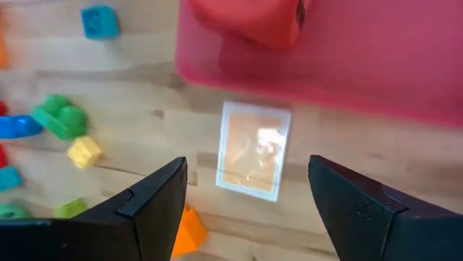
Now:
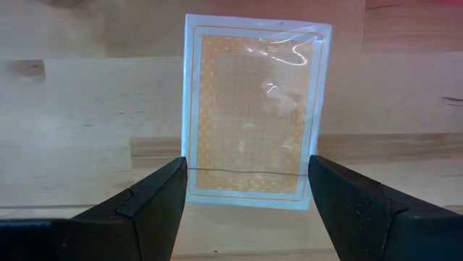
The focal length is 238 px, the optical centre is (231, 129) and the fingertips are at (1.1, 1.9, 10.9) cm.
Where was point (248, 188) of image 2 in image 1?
[248, 185]
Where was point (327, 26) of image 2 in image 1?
[289, 112]
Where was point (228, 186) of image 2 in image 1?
[237, 181]
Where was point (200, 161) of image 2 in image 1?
[225, 167]
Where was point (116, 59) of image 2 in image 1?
[195, 113]
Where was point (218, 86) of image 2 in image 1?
[237, 135]
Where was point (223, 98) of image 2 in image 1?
[239, 140]
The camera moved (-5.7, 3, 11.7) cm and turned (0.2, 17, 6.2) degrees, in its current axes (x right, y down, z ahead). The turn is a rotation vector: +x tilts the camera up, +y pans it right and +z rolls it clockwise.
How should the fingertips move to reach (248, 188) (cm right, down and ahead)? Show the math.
Match in image 1: (248, 185)
Lens distortion: small
Corrected for the turn = (248, 185) rotated by (-0.2, -17, -6.2) degrees = (183, 189)
Shift in x = 183 - 248 = -65 px
Pixels from centre = 183 - 231 = -48 px
Depth = (focal length × move right - pixels from centre × move ahead) / shift = (238 × (-5.7) - (-48) × 11.7) / (-65) = (-1356.6 - (-561.6)) / (-65) = -795 / (-65) = 12.2 cm
Right of the camera = (x - centre x) × depth / focal length = (248 - 231) × 12.2 / 238 = 0.9 cm
Down from the camera = (y - centre y) × depth / focal length = (188 - 129) × 12.2 / 238 = 3.0 cm
Offset = (right, down, depth) - fingertips = (0.9, 3.0, 12.2) - (1.1, 1.9, 10.9) = (-0.2, 1.1, 1.3) cm
Would closing now pinch that exact spot? maybe
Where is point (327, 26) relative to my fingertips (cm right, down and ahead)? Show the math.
Match in image 1: (289, 112)
Lens distortion: small
Corrected for the turn = (289, 112) rotated by (-0.2, -17, -6.2) degrees = (215, 111)
Shift in x = 215 - 327 = -112 px
Pixels from centre = 215 - 231 = -16 px
Depth = (focal length × move right - pixels from centre × move ahead) / shift = (238 × (-5.7) - (-16) × 11.7) / (-112) = (-1356.6 - (-187.2)) / (-112) = -1169.4 / (-112) = 10.4 cm
Right of the camera = (x - centre x) × depth / focal length = (327 - 231) × 10.4 / 238 = 4.2 cm
Down from the camera = (y - centre y) × depth / focal length = (26 - 129) × 10.4 / 238 = -4.5 cm
Offset = (right, down, depth) - fingertips = (4.2, -4.5, 10.4) - (1.1, 1.9, 10.9) = (3.1, -6.4, -0.5) cm
Would closing now pinch that exact spot? no
